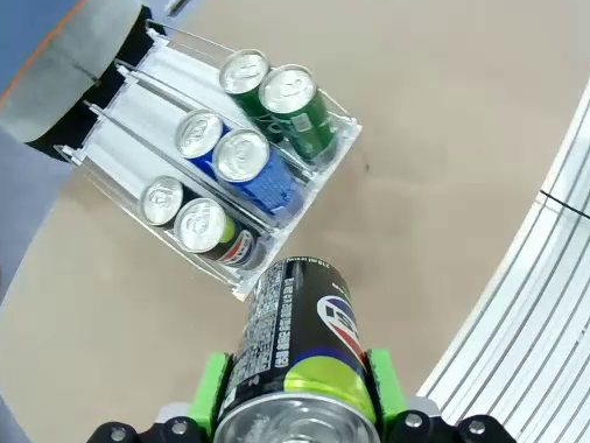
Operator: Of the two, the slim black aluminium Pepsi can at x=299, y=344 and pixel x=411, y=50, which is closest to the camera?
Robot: The slim black aluminium Pepsi can at x=299, y=344.
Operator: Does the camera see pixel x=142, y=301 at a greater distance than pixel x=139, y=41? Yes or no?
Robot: No.
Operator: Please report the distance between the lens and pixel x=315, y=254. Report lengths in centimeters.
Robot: 47.3 cm.
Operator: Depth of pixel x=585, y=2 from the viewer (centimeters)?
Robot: 45.5 cm.
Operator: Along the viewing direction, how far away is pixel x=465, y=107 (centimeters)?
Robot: 46.7 cm.
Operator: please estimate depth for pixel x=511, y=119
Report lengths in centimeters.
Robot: 44.8 cm.
